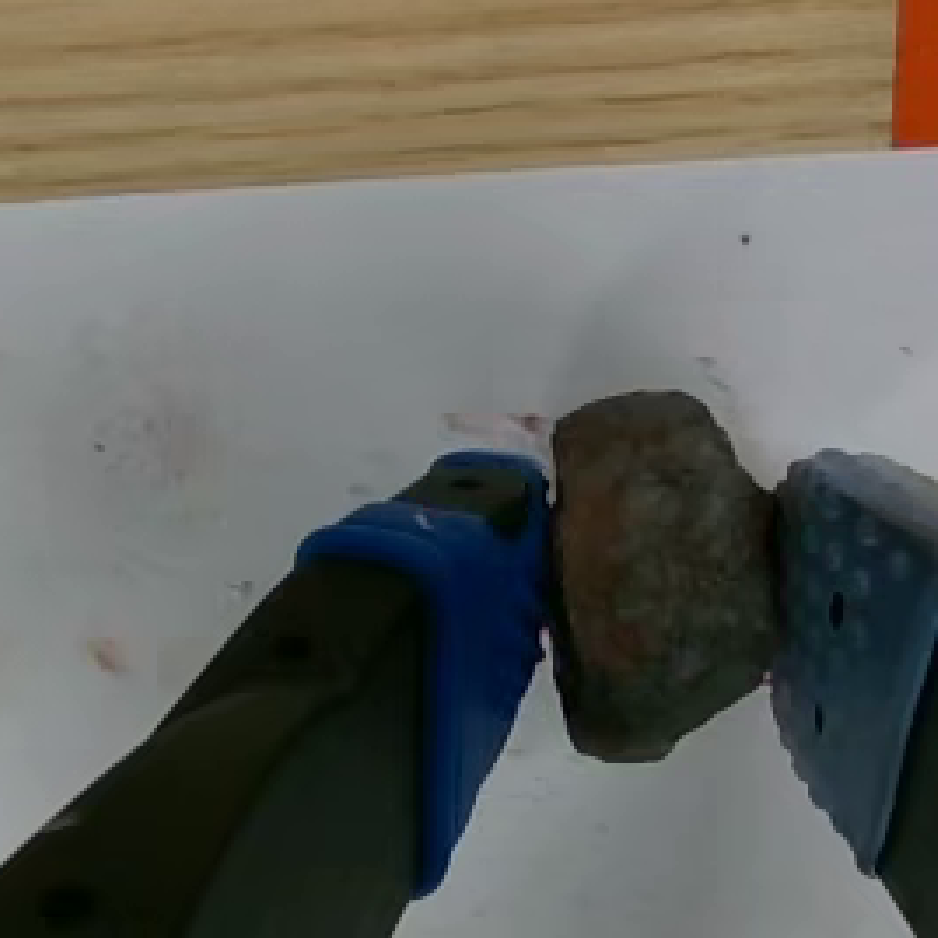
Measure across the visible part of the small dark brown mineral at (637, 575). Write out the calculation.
Actual size: about 2.1 cm
Endpoints: (558, 575), (771, 575)
Apparent size = 771 - 558 = 213 px
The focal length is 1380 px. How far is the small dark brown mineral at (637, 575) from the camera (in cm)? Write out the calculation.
Depth = focal length * actual size / apparent size = 1380 * 2.1 / 213 = 13.6 cm
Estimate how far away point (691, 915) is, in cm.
15.1
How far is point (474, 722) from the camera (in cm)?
12.9
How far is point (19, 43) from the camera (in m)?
0.12
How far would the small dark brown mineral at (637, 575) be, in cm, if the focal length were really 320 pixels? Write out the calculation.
Depth = focal length * actual size / apparent size = 320 * 2.1 / 213 = 3.2 cm
